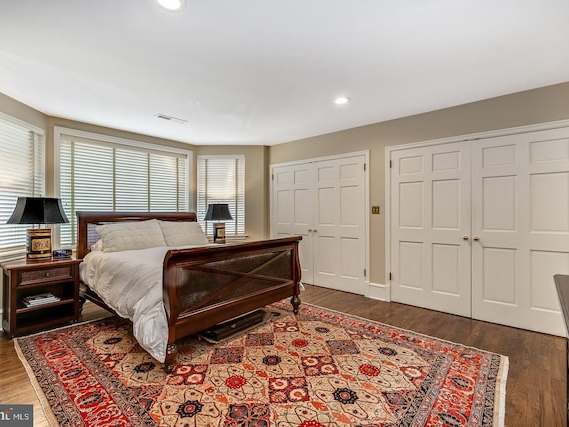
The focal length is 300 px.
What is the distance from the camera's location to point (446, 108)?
341cm

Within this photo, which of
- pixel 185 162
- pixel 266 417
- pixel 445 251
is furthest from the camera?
pixel 185 162

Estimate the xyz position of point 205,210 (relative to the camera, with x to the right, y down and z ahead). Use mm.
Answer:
(-1379, -52, 5212)

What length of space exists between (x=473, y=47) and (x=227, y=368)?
115 inches

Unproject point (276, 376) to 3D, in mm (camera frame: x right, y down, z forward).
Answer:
(-56, 1141, 2092)

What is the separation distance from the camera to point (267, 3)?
1683mm

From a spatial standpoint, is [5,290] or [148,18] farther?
[5,290]

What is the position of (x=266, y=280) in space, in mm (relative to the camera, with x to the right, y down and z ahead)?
(-186, 691, 3080)

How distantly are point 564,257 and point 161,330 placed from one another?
11.6 feet

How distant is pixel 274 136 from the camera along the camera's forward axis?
4.66 metres

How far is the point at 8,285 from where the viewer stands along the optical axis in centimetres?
277

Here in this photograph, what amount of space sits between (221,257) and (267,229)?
9.04 feet

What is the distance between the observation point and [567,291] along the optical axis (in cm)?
142

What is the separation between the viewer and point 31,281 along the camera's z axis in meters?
2.84

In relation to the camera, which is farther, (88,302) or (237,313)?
(88,302)

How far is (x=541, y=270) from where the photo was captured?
2.89 metres

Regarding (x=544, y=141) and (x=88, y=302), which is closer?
(x=544, y=141)

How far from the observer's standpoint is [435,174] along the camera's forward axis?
3489 millimetres

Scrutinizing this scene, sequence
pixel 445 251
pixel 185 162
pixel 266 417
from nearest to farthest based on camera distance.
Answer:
pixel 266 417
pixel 445 251
pixel 185 162

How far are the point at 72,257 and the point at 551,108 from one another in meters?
5.24

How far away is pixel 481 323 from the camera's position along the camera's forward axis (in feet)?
10.2

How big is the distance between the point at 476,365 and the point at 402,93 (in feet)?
8.08

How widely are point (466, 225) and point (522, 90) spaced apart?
4.65 ft
